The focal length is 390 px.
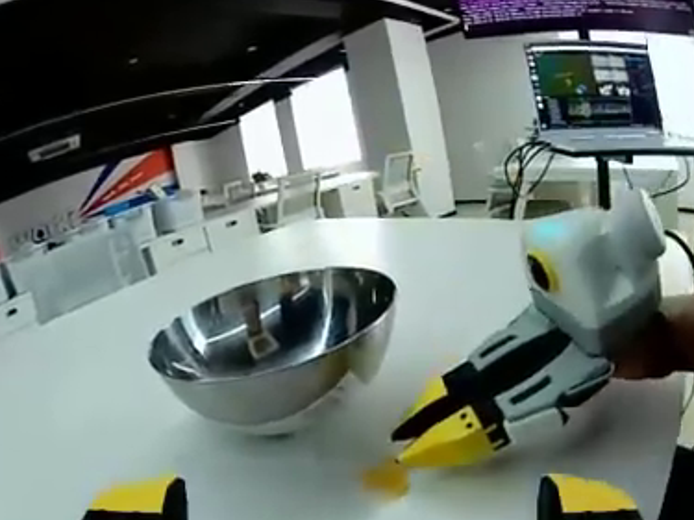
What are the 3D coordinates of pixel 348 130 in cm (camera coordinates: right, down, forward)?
(1.4, -180.6, 524.6)

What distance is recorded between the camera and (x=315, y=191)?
2.87 metres

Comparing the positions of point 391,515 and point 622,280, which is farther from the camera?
point 391,515

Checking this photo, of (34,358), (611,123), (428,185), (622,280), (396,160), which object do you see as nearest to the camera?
(622,280)

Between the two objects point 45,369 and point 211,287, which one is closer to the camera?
point 45,369

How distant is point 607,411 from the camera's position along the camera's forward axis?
0.22 m

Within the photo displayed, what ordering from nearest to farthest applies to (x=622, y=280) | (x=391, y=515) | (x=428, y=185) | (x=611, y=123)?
(x=622, y=280) → (x=391, y=515) → (x=611, y=123) → (x=428, y=185)

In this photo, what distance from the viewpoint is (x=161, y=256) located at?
224.0 centimetres

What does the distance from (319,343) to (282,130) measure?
233.92 inches

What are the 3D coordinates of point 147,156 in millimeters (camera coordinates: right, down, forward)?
(-3731, -1997, 6471)

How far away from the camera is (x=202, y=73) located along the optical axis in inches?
178.62

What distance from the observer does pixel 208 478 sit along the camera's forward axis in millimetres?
244

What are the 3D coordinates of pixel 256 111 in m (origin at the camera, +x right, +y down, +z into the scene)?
(-1.493, -2.444, 5.995)

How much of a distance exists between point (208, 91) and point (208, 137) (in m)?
1.41

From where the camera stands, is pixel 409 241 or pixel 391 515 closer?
pixel 391 515

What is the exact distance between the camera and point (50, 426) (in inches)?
13.23

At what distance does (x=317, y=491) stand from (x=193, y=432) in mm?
146

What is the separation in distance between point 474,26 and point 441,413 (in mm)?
890

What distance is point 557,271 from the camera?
0.587 feet

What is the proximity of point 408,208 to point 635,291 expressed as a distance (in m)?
3.62

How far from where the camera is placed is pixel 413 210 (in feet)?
12.37

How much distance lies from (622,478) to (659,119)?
94.9cm

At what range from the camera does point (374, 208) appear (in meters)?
3.45
